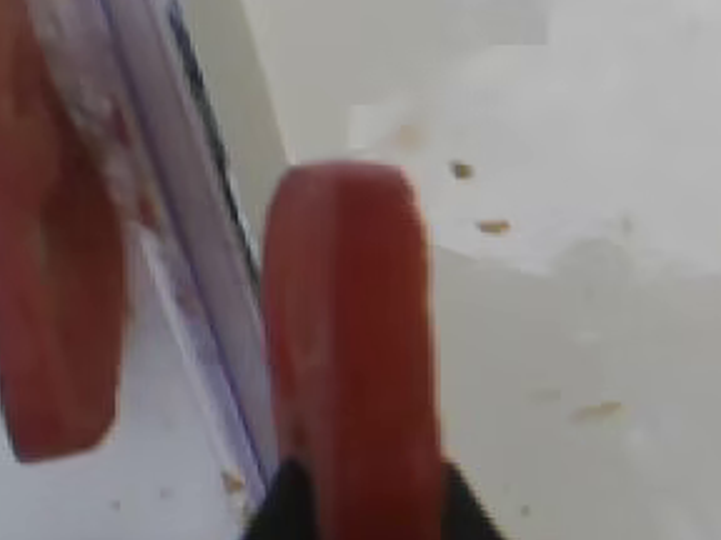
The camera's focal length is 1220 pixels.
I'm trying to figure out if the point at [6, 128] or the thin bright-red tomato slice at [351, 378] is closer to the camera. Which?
I'd say the thin bright-red tomato slice at [351, 378].

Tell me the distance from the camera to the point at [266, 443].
Somewhere near 10.1 in.

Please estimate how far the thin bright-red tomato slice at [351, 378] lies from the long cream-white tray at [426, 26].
Roughly 5.8 in in a straight line.

